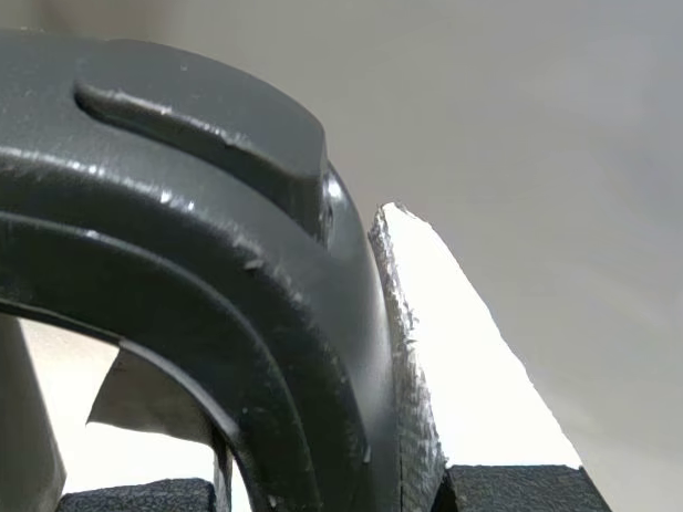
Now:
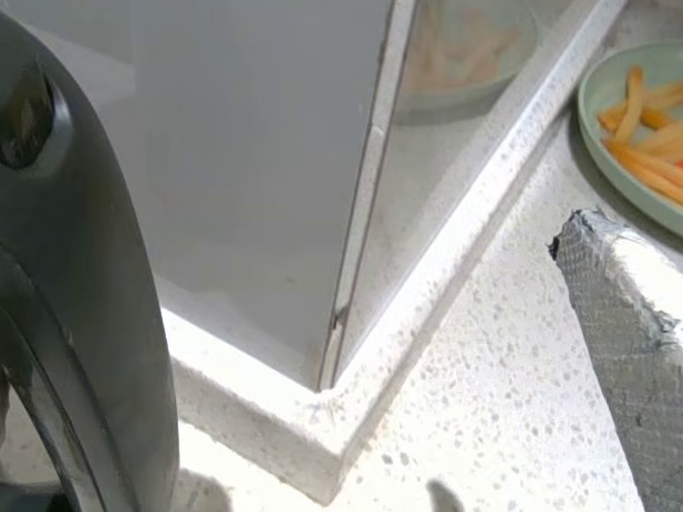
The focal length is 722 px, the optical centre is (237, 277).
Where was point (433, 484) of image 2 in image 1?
out of view
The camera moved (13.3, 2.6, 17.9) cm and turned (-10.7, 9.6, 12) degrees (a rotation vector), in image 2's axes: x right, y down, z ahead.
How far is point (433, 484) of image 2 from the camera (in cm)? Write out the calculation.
Same point in image 1: out of view, so can't triangulate
Depth by eye ~ 28.7 cm
